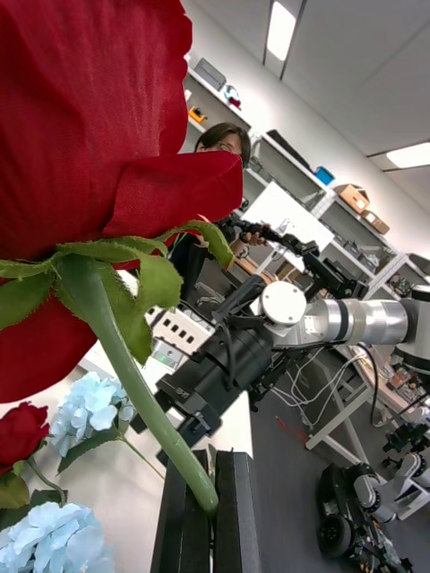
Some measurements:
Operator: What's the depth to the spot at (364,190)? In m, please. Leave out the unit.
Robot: 5.28
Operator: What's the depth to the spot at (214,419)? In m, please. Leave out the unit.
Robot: 0.42
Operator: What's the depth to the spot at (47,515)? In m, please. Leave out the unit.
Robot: 0.36
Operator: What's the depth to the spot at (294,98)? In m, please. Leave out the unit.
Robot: 5.43
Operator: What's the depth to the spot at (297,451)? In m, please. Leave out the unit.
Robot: 2.56
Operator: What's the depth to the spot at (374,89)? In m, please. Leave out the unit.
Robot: 3.90
